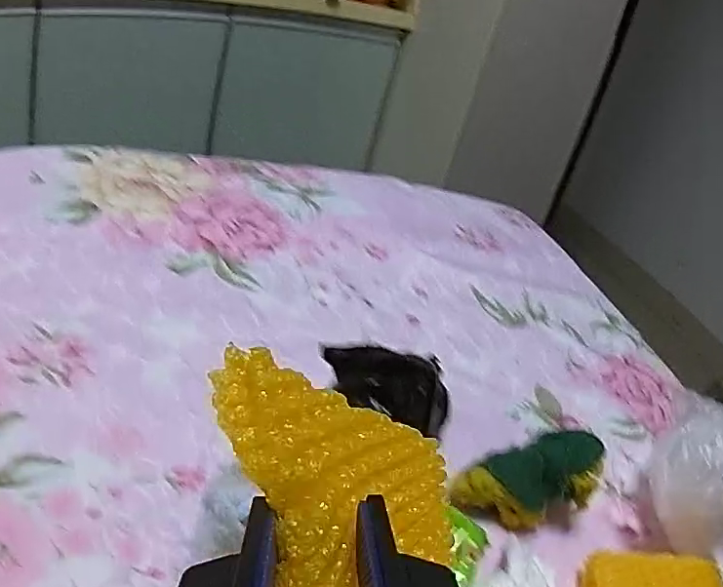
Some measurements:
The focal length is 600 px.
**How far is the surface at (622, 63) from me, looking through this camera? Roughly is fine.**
About 228 centimetres from the camera.

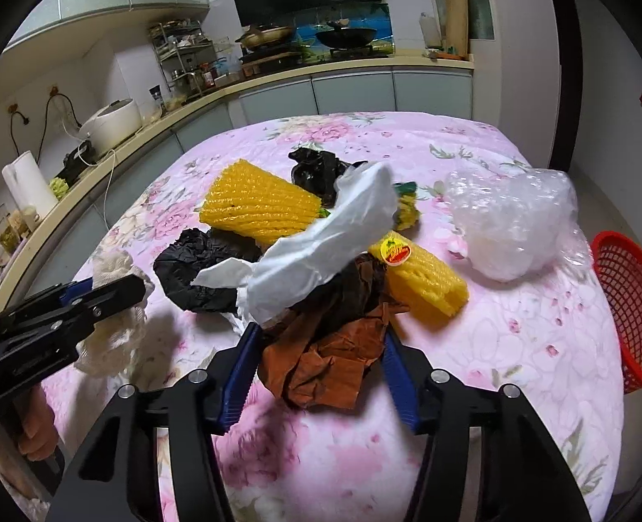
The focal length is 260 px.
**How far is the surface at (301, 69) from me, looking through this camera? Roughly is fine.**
About 91 centimetres from the camera.

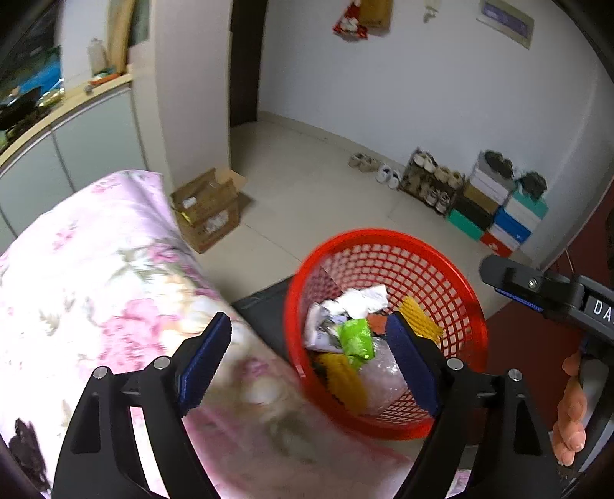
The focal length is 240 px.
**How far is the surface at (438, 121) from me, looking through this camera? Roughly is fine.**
About 126 centimetres from the camera.

